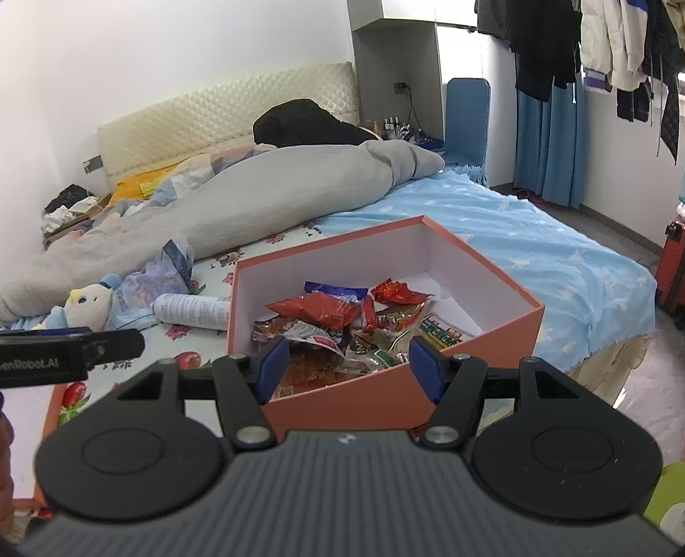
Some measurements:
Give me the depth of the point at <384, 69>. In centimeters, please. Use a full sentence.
Relative to the camera, the point at <384, 69> sits at a depth of 189.2 centimetres.
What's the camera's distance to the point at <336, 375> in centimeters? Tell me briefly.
The depth at the point at <336, 375> is 39.8 centimetres.
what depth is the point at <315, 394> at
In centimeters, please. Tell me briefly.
The point at <315, 394> is at a depth of 25.7 centimetres.
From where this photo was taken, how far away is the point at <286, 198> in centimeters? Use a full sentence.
The camera is separated from the point at <286, 198> by 82.7 centimetres.
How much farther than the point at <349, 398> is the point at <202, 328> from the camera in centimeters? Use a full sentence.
The point at <202, 328> sits deeper in the scene than the point at <349, 398>, by 28.4 centimetres.
